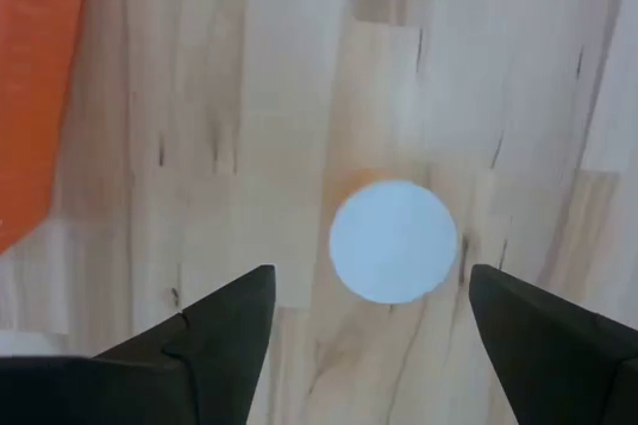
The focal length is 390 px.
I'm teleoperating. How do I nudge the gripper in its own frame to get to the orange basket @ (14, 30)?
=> 12.0 cm to the left, 6.8 cm up, 4.8 cm forward
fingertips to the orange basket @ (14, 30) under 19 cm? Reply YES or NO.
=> YES
